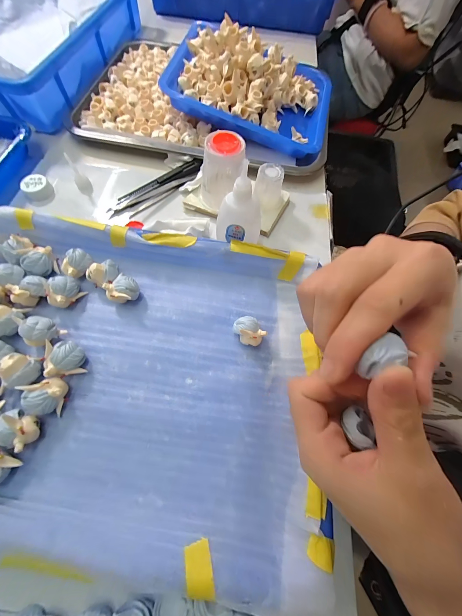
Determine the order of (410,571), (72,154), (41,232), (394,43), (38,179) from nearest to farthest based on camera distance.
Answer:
(410,571) → (41,232) → (38,179) → (72,154) → (394,43)

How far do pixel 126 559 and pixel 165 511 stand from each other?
3.1 cm

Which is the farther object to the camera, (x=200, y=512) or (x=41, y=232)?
(x=41, y=232)

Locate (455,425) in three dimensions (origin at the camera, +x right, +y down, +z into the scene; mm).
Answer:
(145, 76, 152)

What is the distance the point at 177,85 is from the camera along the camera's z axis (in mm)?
301

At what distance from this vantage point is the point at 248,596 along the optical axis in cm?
13.6

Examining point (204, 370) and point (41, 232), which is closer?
point (204, 370)

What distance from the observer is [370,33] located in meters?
0.667

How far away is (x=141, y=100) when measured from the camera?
32.7 cm

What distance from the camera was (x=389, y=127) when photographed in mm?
818

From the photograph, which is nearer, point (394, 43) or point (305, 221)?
point (305, 221)

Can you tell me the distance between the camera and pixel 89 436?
0.185 meters

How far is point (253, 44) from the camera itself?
1.004 feet

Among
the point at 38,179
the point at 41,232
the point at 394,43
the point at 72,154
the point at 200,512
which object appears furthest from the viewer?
the point at 394,43

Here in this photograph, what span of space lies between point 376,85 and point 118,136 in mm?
877

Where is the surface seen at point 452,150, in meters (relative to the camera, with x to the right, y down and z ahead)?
(1.334, -0.947, 1.406)

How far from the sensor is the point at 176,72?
303mm

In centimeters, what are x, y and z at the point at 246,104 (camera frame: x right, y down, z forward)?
(2.0, -26.0, 29.9)

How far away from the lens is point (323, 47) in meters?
0.769

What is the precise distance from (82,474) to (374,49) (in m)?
1.131

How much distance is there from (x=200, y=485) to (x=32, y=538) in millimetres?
103

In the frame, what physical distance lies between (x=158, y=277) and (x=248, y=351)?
120 mm

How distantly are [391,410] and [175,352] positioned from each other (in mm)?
162
